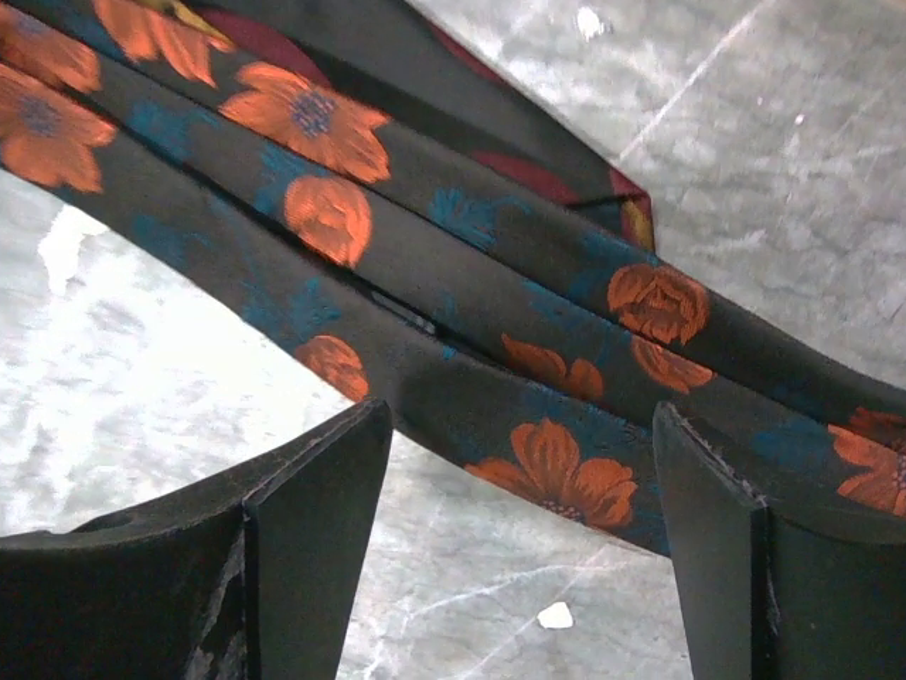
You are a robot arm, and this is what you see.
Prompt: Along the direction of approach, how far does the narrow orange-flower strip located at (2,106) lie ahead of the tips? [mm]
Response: 61 millimetres

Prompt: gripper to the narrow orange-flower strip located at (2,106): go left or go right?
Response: left

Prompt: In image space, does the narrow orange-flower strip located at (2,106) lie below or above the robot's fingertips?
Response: above

